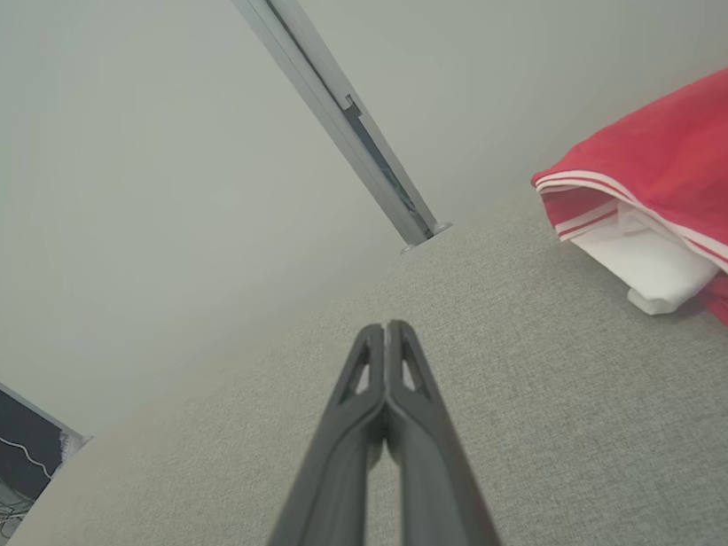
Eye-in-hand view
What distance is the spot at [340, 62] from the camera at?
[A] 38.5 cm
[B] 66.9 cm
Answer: B
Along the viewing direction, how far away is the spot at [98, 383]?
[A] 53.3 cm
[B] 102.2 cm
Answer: B
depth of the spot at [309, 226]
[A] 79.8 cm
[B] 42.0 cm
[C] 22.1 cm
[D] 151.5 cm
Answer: A
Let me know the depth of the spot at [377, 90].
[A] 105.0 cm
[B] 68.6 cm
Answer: B
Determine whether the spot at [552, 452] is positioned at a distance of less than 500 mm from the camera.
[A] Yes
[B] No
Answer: A
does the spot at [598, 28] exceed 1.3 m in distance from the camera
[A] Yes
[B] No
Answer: B
